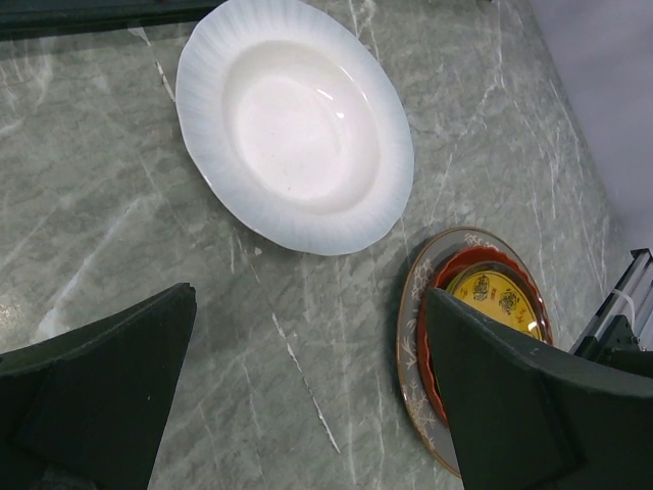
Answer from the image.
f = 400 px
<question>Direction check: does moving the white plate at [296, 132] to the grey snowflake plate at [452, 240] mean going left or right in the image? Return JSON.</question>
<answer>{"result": "right"}</answer>
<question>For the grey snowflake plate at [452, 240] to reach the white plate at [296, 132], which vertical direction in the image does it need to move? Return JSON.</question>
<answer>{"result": "up"}</answer>
